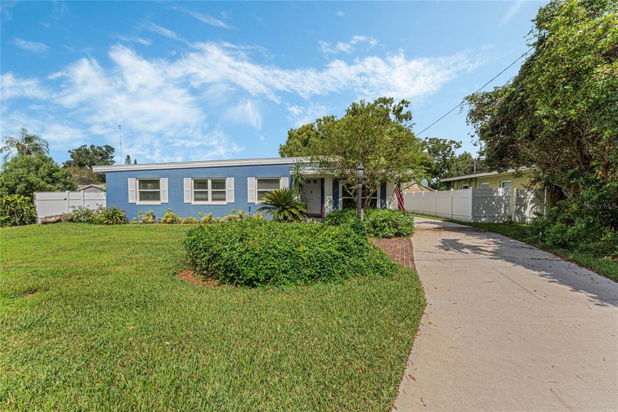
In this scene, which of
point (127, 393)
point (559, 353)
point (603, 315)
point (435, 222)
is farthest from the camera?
point (435, 222)

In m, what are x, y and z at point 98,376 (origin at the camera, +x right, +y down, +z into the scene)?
(-1.70, 1.37, 2.05)

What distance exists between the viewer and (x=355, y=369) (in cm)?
209

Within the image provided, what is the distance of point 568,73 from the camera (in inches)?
218

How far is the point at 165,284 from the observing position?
4.02m

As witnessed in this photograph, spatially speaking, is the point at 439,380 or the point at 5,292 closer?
the point at 439,380

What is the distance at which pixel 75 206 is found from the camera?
1325 cm

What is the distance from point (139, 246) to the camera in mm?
6805

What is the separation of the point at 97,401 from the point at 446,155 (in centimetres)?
4171

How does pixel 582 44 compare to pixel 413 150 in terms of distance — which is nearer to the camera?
pixel 582 44

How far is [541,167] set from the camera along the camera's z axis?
850cm

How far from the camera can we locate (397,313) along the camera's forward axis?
3.04 meters

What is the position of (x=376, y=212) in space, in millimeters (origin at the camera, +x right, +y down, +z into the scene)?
(2269, 214, 8609)

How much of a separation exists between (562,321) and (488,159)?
9.40 m

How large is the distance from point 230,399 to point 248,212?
423 inches

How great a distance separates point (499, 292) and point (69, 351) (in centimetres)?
523

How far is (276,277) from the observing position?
3.93m

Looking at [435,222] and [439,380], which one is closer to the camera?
[439,380]

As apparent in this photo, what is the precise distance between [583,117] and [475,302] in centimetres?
552

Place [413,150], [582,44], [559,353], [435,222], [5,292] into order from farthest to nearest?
[435,222] → [413,150] → [582,44] → [5,292] → [559,353]

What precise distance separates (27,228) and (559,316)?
16.0 m

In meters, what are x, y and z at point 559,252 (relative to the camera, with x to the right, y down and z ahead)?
(5.75, 1.07, 5.85)

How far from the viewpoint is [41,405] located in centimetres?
179
